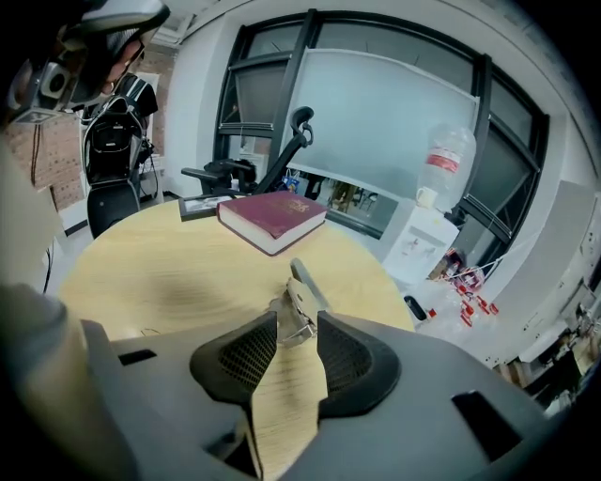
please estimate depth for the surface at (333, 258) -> About 26.2 centimetres.
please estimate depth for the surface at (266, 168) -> About 149.8 centimetres.
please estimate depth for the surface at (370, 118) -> About 87.7 centimetres.
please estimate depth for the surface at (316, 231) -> About 33.8 centimetres.
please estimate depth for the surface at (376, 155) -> About 100.6 centimetres.
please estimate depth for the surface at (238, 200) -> About 28.3 centimetres.
